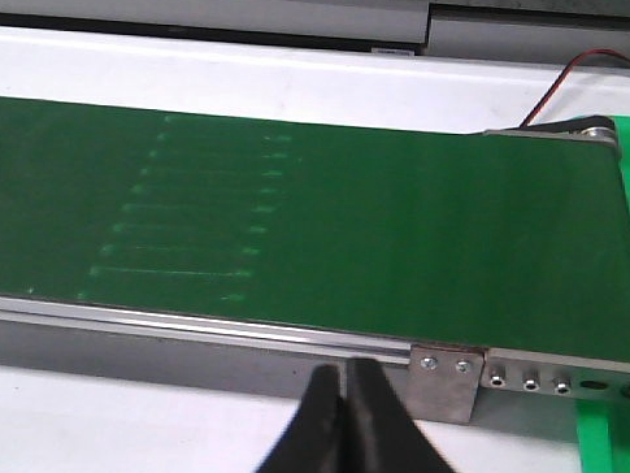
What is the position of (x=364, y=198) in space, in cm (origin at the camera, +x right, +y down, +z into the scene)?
(2.7, -2.1, 34.7)

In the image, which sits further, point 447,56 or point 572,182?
point 447,56

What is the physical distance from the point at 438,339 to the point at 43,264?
0.197 metres

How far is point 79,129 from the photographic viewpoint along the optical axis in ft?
1.284

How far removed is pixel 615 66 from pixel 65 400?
18.70 inches

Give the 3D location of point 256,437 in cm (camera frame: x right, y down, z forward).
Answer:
(-3.0, 10.4, 33.6)

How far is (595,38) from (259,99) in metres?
0.275

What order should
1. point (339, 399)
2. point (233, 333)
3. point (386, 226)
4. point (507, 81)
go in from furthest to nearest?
point (507, 81) → point (386, 226) → point (233, 333) → point (339, 399)

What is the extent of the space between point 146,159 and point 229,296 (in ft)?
0.369

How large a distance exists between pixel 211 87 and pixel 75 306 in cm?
26.8

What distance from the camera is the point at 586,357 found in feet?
0.908

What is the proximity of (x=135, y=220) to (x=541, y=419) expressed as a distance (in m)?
0.238

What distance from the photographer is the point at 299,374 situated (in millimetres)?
328

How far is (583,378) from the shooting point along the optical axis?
278mm

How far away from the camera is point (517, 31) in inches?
20.48

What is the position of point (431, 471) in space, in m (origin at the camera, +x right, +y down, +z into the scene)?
(0.014, 0.028, 0.077)

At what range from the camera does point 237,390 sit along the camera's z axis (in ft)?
1.153

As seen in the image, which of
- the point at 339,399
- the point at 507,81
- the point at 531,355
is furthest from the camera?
the point at 507,81

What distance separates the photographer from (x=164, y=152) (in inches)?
14.78

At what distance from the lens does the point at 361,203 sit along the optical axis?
344 millimetres

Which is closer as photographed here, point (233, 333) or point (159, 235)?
point (233, 333)

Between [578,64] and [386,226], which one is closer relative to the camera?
[386,226]

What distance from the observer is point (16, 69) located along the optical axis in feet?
1.804
